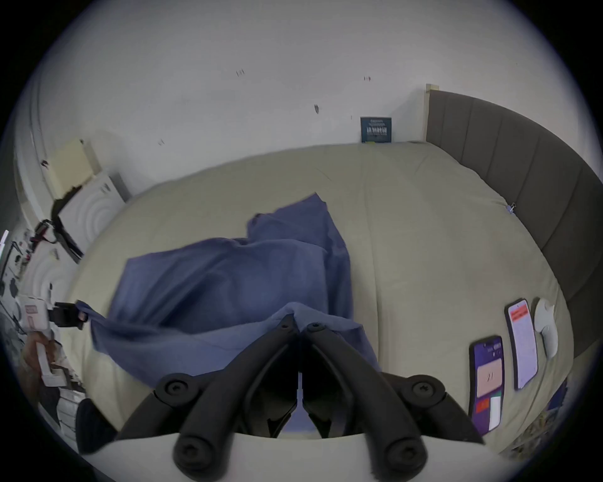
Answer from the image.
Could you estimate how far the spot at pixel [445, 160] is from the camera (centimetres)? 49.9 centimetres from the camera.
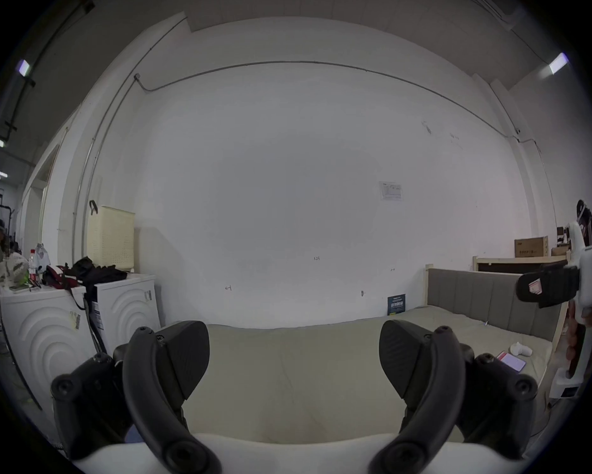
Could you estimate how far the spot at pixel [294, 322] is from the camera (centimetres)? 119.9 centimetres from the camera.
